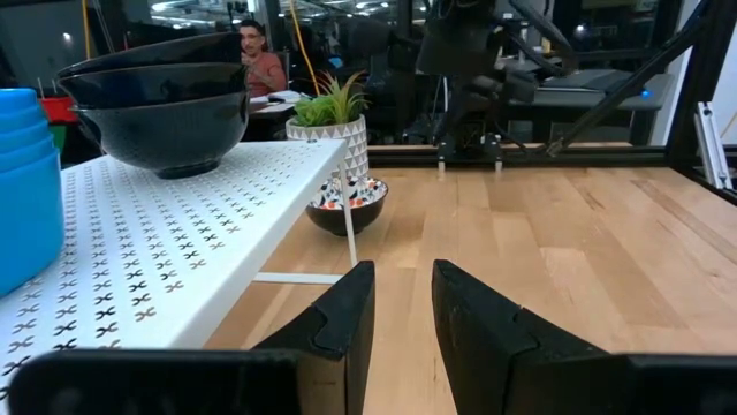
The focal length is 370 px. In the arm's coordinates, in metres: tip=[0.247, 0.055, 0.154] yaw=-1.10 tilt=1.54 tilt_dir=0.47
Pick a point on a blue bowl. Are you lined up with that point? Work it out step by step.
Blue bowl: pixel (31, 217)
Where the gripper would land if lowered vertically: below the picture
Gap right in the picture ≈ -0.151 m
Gap up in the picture ≈ 0.045 m
Picture right, in the arm's axes = (cos(yaw), sin(yaw)) = (cos(-1.10), sin(-1.10)) = (0.454, -0.891)
Picture up, in the arm's axes = (-sin(yaw), cos(yaw)) = (0.891, 0.454)
Move = gap right · picture right + gap up · picture up = -0.151 · (0.454, -0.891) + 0.045 · (0.891, 0.454) = (-0.028, 0.155) m
Target = tip + move = (0.247, 0.055) + (-0.028, 0.155) = (0.219, 0.210) m
Distance to move = √((-0.028)² + 0.155²) = 0.158 m
Lined up (within 0.02 m)? 0.158 ≥ 0.02, so no
